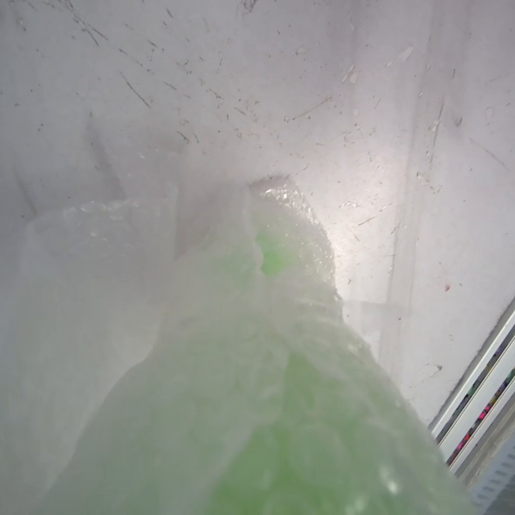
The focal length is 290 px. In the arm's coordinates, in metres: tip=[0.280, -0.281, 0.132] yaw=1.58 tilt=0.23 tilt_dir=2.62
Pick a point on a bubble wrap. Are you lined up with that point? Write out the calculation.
Bubble wrap: pixel (113, 276)
Going straight down, the gripper lands at: (252, 282)
Error right in the picture ~ -0.091 m
Error up in the picture ~ 0.009 m
Picture right, in the arm's axes = (cos(yaw), sin(yaw)) = (cos(1.58), sin(1.58)) = (-0.009, 1.000)
Picture up, in the arm's axes = (-sin(yaw), cos(yaw)) = (-1.000, -0.009)
Move = error right * picture right + error up * picture up = -0.091 * (-0.009, 1.000) + 0.009 * (-1.000, -0.009) = (-0.008, -0.091) m
New position = tip + move = (0.280, -0.281) + (-0.008, -0.091) = (0.272, -0.372) m
Length of the move = sqrt((-0.008)**2 + (-0.091)**2) = 0.091 m
Lined up (within 0.02 m)? 0.091 >= 0.02, so no
